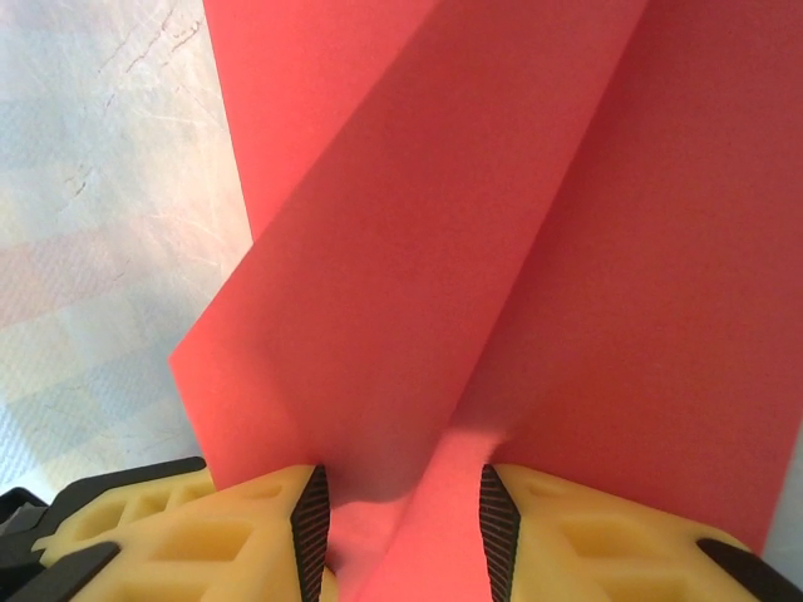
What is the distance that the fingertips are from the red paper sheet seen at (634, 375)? 47 millimetres
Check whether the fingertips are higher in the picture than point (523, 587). yes
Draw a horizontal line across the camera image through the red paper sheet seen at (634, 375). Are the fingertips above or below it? below
